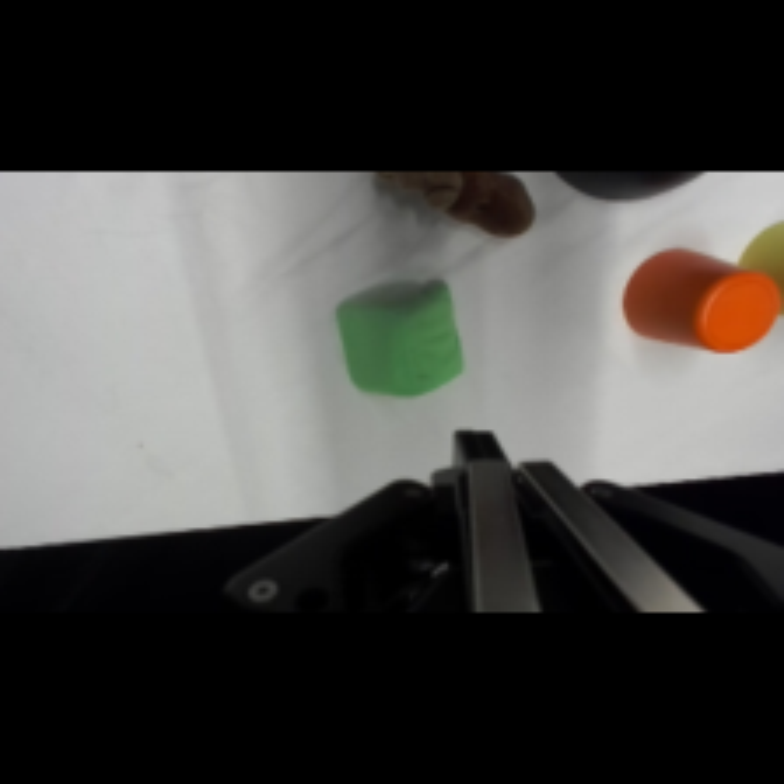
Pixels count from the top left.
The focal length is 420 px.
19 cm: is the green triangle at (400, 341) wider than that? (Y/N) -> N
